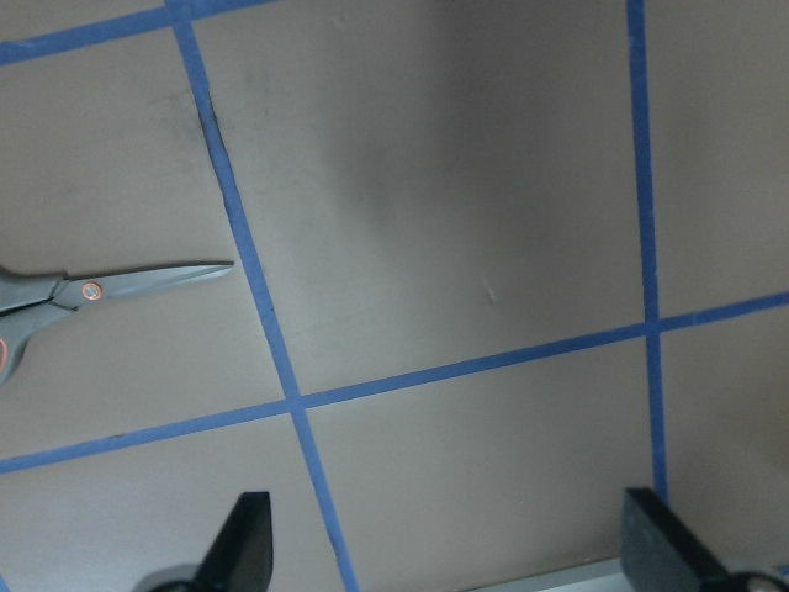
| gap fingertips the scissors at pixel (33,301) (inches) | 11.4 |
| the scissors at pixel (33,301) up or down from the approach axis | up |
